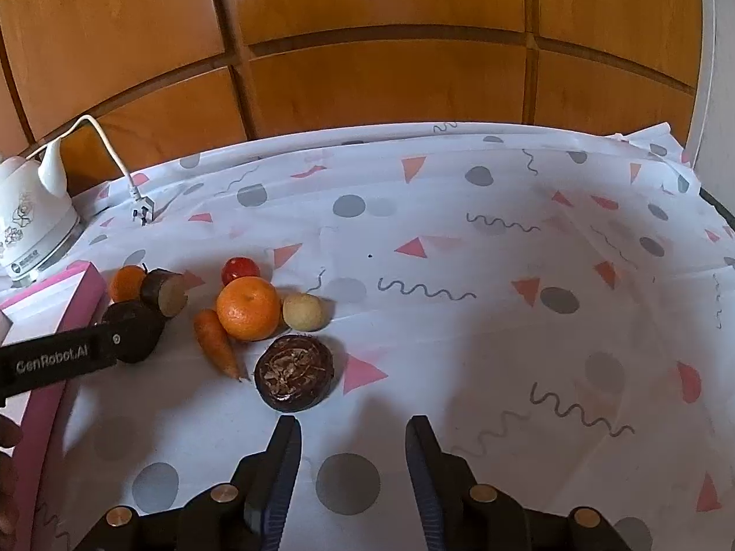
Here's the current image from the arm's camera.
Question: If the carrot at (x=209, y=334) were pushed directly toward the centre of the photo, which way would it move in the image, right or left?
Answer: Right.

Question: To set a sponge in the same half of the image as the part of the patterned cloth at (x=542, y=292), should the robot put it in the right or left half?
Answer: Right.

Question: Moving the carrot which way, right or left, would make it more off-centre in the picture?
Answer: Left.

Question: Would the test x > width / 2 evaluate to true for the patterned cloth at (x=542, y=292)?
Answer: Yes.

